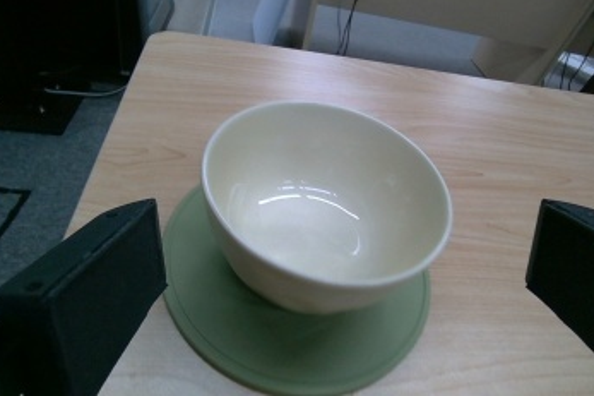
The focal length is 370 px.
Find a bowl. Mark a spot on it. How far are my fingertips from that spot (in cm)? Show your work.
Where the fingertips would meet: at (343, 215), depth ≈ 11.4 cm
Bowl: at (331, 208), depth ≈ 23.9 cm
Ahead = object depth − fingertip depth = 23.9 − 11.4 = 12.5 cm
Right of the fingertips ≈ 0.3 cm
Down from the fingertips ≈ 0.4 cm
Total distance = √(ahead² + right² + down²) = √(12.5² + 0.3² + 0.4²) = 12.5 cm
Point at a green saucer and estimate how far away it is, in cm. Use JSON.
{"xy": [288, 352], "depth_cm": 17.8}
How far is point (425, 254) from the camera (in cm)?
16.4
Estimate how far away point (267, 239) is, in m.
0.218
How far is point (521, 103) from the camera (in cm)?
44.3
